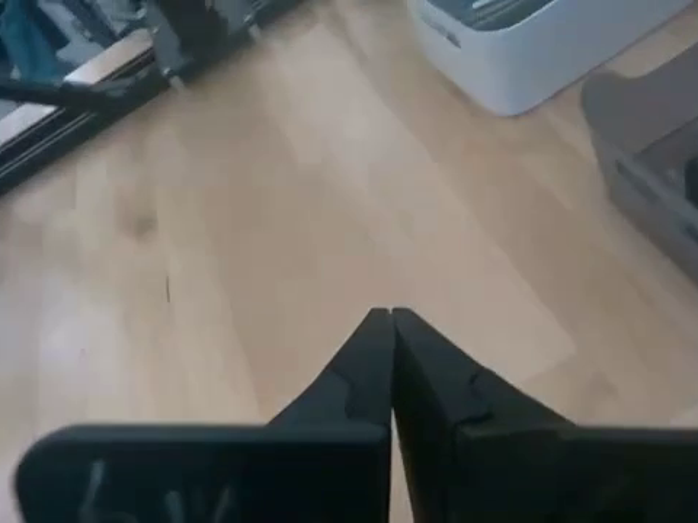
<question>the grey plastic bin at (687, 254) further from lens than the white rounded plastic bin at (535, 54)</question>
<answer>No</answer>
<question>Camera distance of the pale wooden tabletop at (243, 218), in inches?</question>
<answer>Around 15.7 inches</answer>
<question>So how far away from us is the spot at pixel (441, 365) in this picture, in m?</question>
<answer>Around 0.077 metres</answer>
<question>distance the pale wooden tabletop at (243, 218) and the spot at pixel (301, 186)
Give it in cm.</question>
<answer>Around 5.7 centimetres</answer>
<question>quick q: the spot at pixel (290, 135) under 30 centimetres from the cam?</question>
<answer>No</answer>
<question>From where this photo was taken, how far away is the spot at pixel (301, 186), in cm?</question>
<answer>Around 39.3 centimetres</answer>
